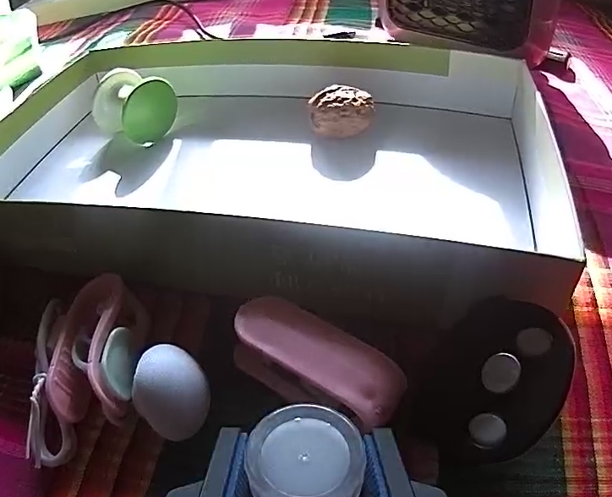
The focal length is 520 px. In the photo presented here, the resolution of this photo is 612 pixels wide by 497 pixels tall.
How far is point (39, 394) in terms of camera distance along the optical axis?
13.1cm

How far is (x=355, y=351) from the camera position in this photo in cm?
13.0

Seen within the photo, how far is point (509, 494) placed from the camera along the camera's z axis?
0.385 feet

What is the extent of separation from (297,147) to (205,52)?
8.5 cm

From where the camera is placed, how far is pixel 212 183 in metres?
0.219

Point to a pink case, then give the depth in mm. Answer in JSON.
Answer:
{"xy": [321, 368], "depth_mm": 126}

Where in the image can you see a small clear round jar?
(304,478)

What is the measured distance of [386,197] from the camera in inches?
8.09

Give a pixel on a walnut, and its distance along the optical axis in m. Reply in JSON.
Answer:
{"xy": [342, 111], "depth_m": 0.222}

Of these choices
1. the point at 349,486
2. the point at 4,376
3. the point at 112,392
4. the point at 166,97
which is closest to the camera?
the point at 349,486

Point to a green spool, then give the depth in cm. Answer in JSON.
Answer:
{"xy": [139, 106], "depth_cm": 23.3}

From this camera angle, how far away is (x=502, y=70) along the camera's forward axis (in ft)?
0.767

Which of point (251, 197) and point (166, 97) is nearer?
point (251, 197)

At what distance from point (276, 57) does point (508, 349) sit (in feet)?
0.644

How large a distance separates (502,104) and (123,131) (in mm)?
187

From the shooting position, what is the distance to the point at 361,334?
0.511 ft

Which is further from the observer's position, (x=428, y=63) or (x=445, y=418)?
(x=428, y=63)

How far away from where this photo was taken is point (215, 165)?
0.229 m

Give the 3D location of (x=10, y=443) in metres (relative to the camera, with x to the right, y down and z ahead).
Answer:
(-0.091, 0.057, 0.133)

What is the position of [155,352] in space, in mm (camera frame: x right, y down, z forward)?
(-40, 27, 130)

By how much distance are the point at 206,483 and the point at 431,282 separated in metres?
0.083

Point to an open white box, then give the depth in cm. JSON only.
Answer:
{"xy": [549, 153], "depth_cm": 17.4}
